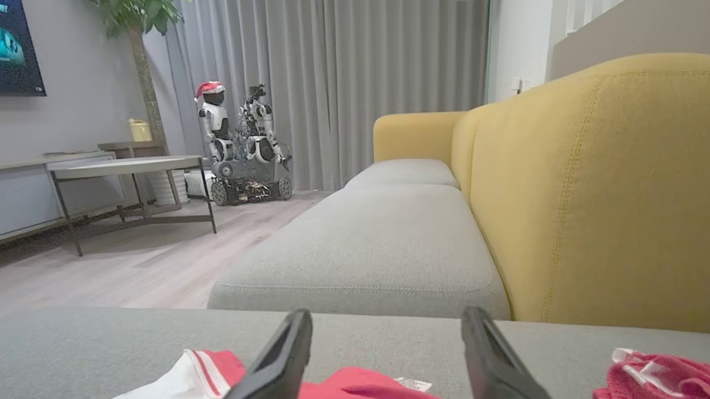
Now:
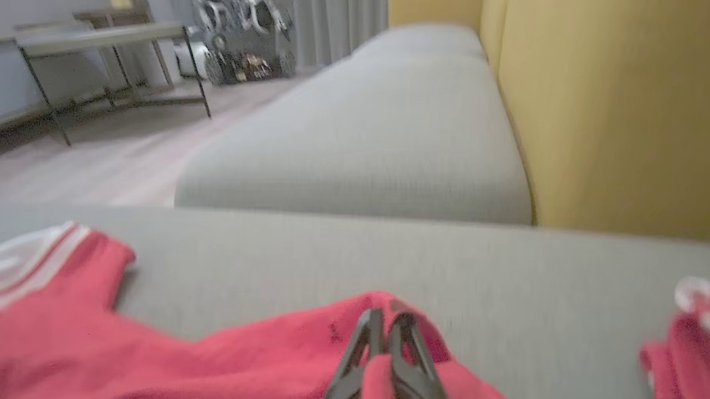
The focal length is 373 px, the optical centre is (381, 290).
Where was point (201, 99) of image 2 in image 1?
[208, 217]
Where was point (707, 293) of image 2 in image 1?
[630, 355]
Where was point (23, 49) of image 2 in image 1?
[53, 173]
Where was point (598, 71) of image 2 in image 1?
[546, 208]
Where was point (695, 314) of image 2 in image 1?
[621, 365]
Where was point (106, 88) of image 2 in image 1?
[118, 206]
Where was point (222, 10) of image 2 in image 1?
[230, 144]
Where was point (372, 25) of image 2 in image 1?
[359, 157]
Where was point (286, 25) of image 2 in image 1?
[285, 157]
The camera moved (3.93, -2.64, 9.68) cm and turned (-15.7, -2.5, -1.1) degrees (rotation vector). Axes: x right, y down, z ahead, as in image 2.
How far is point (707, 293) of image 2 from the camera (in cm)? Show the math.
In image 1: (630, 355)
Lens distortion: too large to triangulate
Depth ≈ 19.1 cm
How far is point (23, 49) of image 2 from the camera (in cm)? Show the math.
In image 1: (53, 173)
Lens distortion: too large to triangulate
Depth ≈ 156.7 cm
